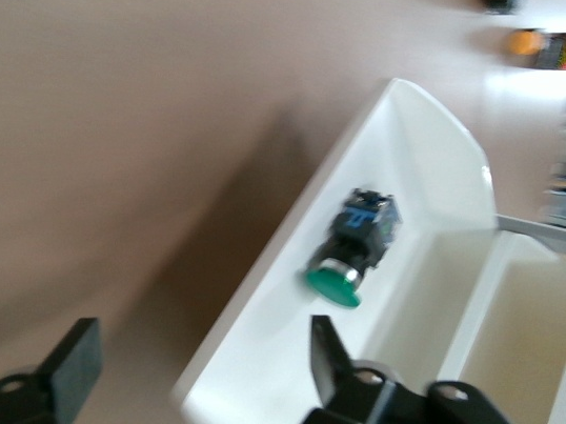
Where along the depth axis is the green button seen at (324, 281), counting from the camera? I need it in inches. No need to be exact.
The z-distance from the camera to the green button seen at (324, 281) is 11 in.
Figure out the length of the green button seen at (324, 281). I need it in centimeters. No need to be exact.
Based on the photo, the length of the green button seen at (324, 281) is estimated at 4 cm.
